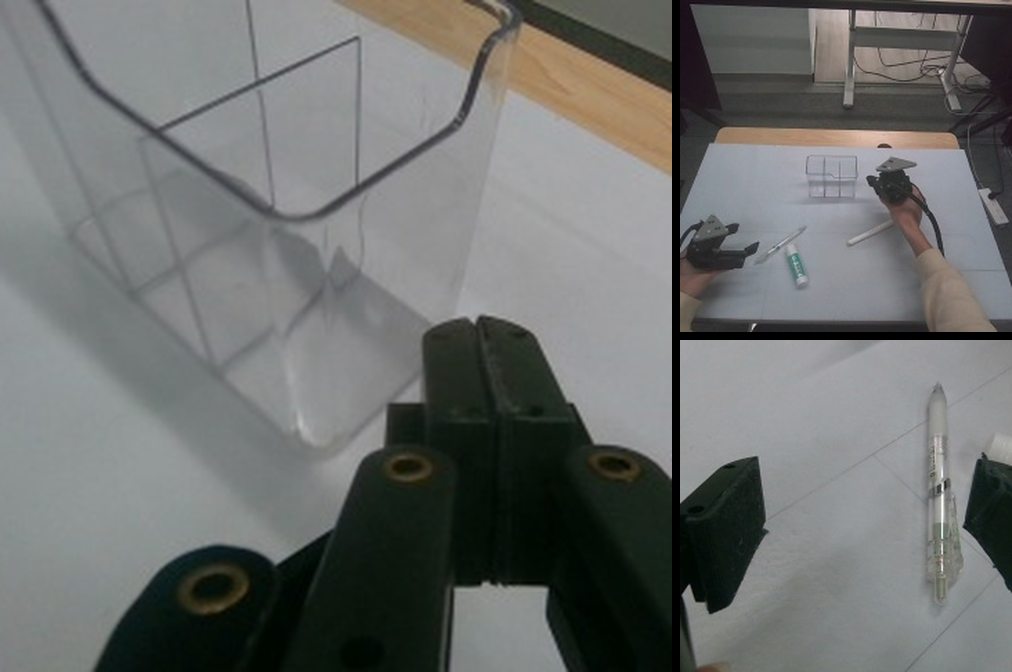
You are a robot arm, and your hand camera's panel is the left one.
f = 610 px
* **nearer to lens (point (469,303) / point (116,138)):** point (116,138)
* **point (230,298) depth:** 13.3 cm
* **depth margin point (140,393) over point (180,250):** 4.0 cm
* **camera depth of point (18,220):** 22.3 cm
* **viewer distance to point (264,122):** 19.8 cm
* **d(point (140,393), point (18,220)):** 9.0 cm
